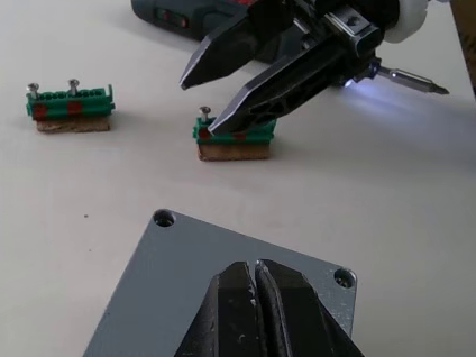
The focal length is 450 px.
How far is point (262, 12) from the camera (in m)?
0.252
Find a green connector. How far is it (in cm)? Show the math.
Pixel: (93, 102)
Edge pixels: (27, 107), (113, 100)
Apparent span = sqrt((113 - 27)**2 + (107 - 100)**2) = 86 px
Physical span ~ 4.9 cm
Depth = focal length * physical span / apparent span = 450 * 4.9 / 86 = 25.6 cm
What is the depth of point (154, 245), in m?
0.156
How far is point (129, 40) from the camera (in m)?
0.326
